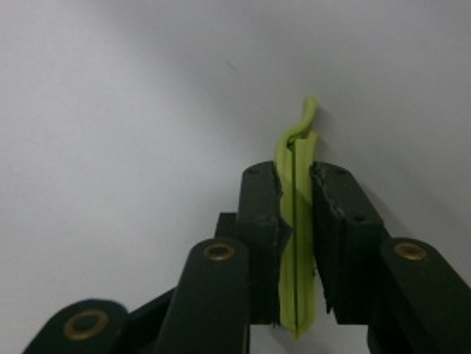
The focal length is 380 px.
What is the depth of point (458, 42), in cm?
12.6
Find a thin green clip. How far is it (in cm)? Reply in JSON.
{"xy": [296, 143], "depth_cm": 9.0}
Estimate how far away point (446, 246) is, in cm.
11.4
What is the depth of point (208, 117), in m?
0.117
